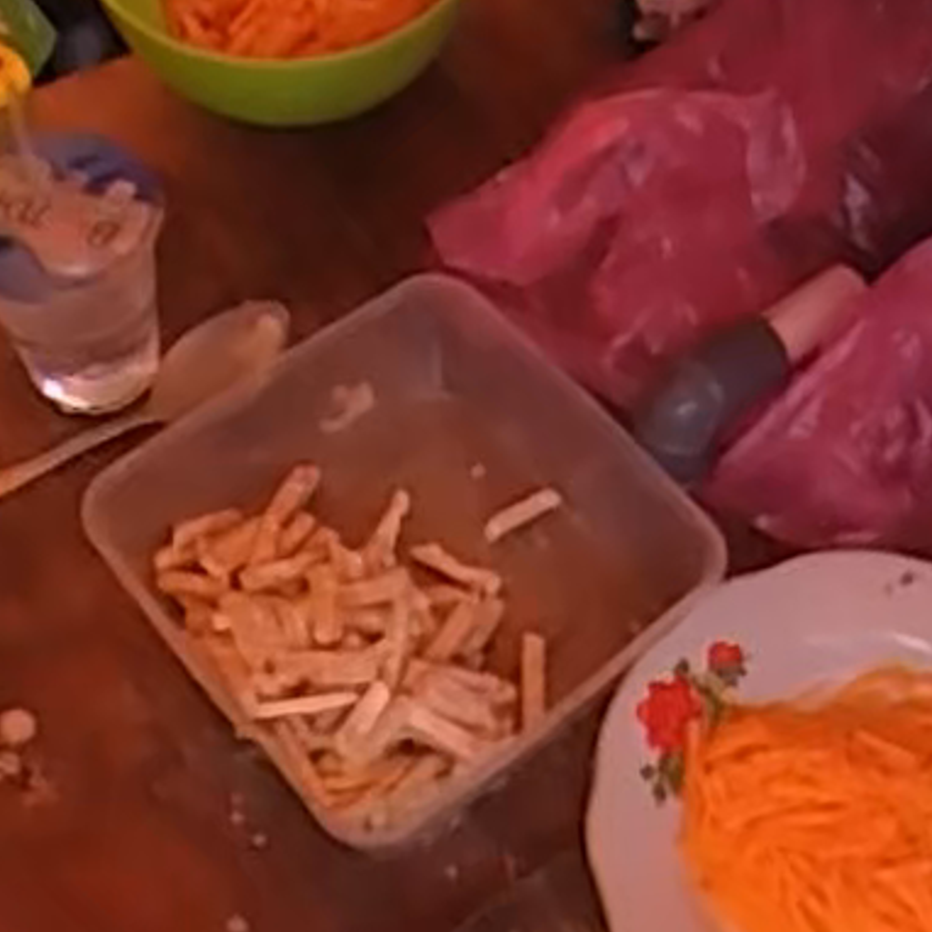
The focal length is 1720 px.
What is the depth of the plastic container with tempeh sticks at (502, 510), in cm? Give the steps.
Opposite edges: (216, 707), (597, 399)
True span: about 16.4 cm
Apparent span = sqrt((597 - 216)^2 + (707 - 399)^2) = 490 px
Depth = focal length * true span / apparent span = 1720 * 16.4 / 490 = 57.6 cm
